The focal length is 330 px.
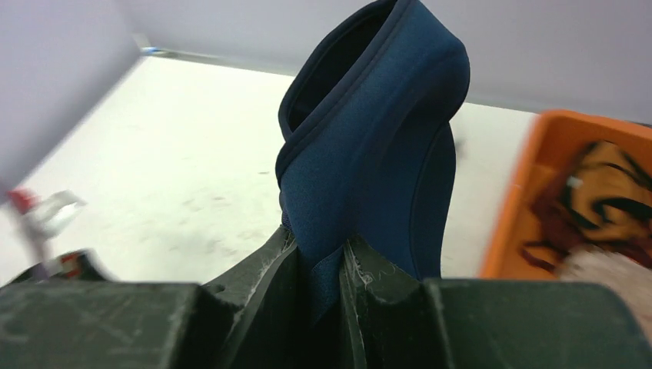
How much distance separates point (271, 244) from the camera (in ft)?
0.354

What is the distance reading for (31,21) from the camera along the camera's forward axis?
2.081ft

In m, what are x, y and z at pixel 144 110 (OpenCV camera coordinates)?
(-0.400, -0.165, 0.739)

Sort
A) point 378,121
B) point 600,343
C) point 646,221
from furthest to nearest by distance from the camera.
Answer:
point 646,221
point 378,121
point 600,343

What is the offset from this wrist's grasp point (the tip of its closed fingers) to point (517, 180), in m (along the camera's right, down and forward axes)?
(0.268, -0.023, 0.304)

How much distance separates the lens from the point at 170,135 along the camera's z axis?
688mm

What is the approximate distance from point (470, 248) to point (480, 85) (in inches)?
14.79

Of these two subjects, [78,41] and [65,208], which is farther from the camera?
[78,41]

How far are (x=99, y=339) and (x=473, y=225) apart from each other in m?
0.572

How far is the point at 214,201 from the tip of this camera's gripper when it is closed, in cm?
47.9

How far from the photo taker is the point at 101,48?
2.552 feet

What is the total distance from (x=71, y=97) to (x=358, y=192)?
875mm

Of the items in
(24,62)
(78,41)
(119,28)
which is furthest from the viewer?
(119,28)

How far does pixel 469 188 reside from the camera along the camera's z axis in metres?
0.578

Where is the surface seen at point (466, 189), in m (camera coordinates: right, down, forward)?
(0.248, 0.009, 0.577)

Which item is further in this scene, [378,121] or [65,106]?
[65,106]

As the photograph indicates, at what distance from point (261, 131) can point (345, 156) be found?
603mm

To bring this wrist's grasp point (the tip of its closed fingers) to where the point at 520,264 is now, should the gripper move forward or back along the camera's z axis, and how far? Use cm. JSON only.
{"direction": "forward", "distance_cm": 33.6}

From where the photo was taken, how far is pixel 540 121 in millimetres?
514

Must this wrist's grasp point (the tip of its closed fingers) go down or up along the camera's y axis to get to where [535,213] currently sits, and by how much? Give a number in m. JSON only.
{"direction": "down", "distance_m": 0.028}

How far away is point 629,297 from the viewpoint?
0.391 metres

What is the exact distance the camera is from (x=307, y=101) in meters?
0.130

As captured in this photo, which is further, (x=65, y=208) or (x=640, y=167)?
(x=640, y=167)

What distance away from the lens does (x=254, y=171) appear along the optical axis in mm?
623

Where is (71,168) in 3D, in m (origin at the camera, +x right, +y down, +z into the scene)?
(-0.499, -0.030, 0.652)

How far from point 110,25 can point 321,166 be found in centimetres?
92.8

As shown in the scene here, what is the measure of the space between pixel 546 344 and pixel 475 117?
28.49 inches
